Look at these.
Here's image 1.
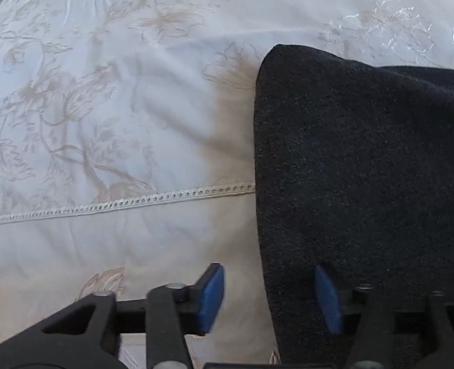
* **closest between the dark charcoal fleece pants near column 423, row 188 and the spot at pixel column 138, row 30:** the dark charcoal fleece pants near column 423, row 188
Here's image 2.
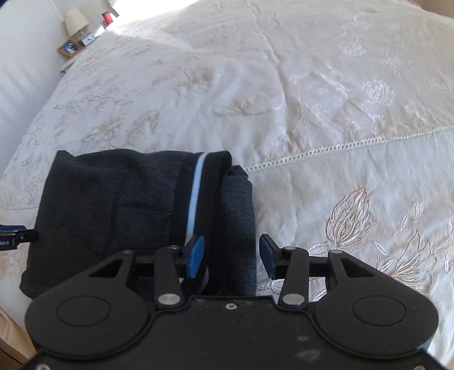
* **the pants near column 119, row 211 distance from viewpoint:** 17.3 centimeters
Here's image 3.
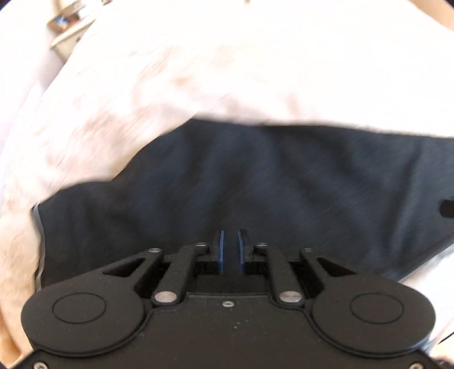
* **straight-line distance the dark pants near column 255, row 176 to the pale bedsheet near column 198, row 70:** 19.1 centimeters
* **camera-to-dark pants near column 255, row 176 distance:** 22.0 centimeters
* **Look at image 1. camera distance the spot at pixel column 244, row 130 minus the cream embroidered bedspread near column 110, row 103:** -3.8 centimeters
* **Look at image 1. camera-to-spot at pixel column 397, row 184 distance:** 15.7 centimeters
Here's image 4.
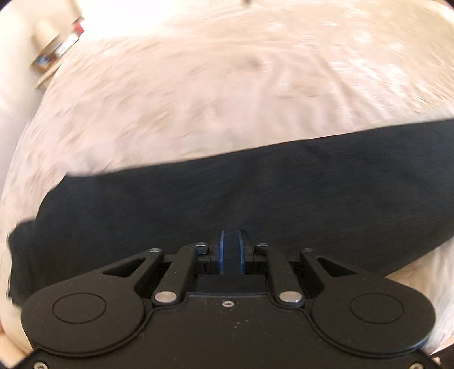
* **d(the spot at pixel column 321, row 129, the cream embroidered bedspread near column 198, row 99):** 16.9 centimeters
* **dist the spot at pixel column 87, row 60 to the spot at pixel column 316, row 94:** 72.6 centimeters
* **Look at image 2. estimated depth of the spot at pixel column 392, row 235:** 15.1 centimeters
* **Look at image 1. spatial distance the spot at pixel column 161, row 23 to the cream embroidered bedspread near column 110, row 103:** 9.3 centimeters
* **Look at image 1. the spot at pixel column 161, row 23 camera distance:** 28.4 centimeters
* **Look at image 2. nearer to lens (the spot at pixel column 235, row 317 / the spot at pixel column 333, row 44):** the spot at pixel column 235, row 317
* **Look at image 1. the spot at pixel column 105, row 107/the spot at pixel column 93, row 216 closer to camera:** the spot at pixel column 93, row 216
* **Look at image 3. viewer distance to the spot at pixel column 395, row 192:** 20.5 centimeters
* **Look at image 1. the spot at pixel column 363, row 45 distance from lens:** 23.3 centimeters
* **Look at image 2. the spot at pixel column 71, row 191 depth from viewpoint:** 18.8 centimeters
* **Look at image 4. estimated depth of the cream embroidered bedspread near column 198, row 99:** 27.5 centimeters
